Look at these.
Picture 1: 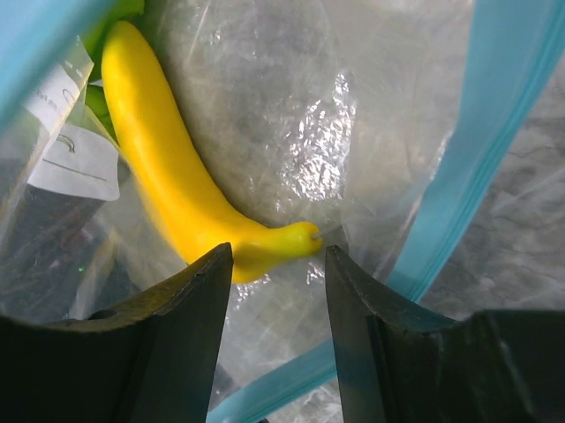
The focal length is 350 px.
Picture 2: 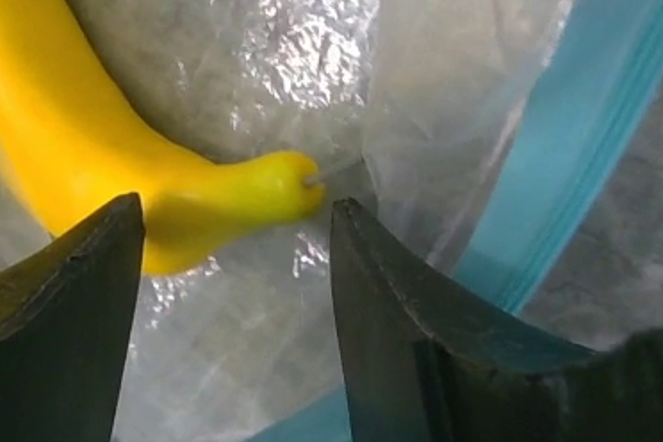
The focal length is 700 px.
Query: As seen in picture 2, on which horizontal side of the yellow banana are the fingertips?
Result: right
